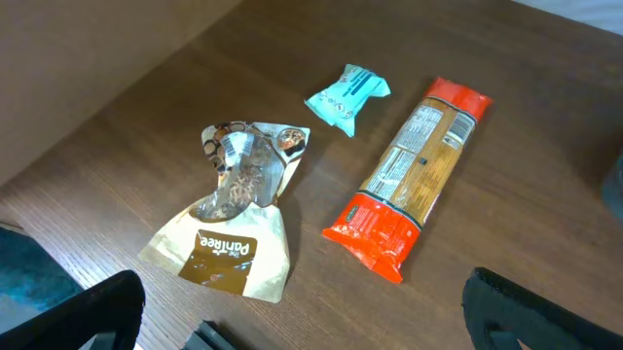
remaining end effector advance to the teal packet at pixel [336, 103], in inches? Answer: approximately 13.9 in
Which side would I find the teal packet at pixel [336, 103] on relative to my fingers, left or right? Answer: right
